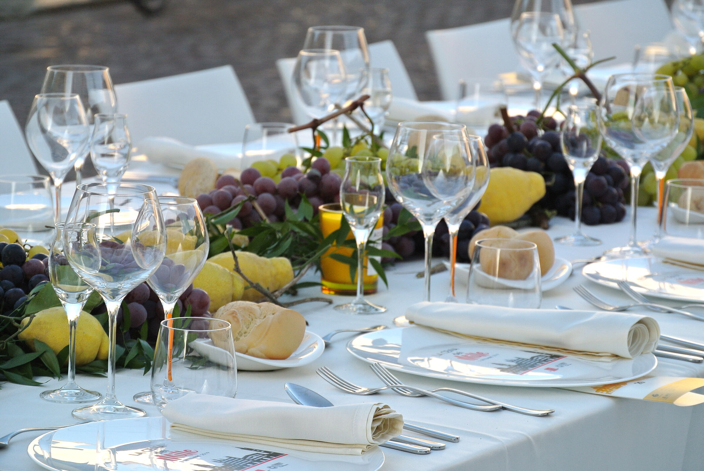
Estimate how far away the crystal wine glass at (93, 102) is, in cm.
447.0
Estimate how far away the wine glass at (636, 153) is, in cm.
450.3
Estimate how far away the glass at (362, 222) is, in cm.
411.3
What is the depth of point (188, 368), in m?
3.486
